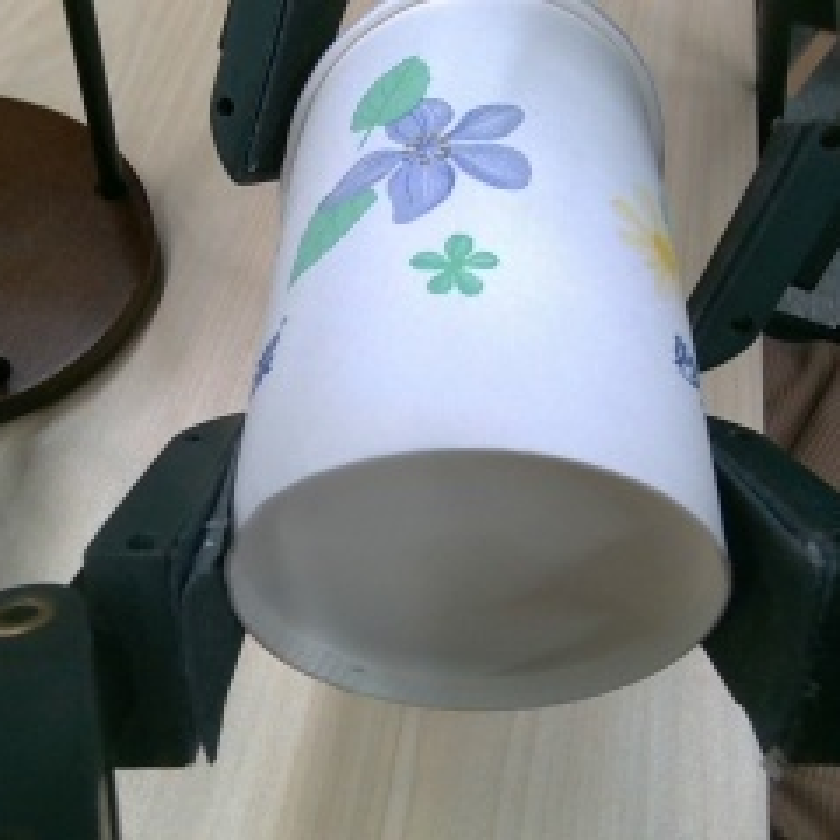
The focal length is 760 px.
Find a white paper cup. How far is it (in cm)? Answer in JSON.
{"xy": [477, 568], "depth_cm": 7.0}
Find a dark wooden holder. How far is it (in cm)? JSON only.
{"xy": [47, 253], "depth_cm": 20.0}
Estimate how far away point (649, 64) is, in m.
0.290
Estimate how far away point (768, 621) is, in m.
0.070
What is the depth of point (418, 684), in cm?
8.7
